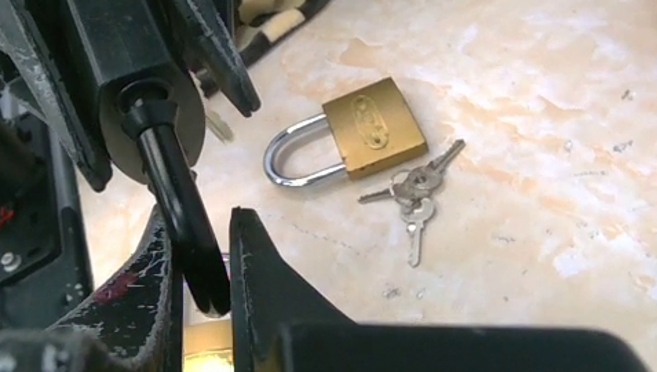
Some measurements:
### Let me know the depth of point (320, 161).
Roughly 39.7 centimetres

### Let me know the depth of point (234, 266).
Roughly 10.5 centimetres

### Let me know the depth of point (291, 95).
Roughly 44.6 centimetres

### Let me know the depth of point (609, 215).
Roughly 31.9 centimetres

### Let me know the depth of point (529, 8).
Roughly 42.7 centimetres

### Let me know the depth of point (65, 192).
Roughly 45.2 centimetres

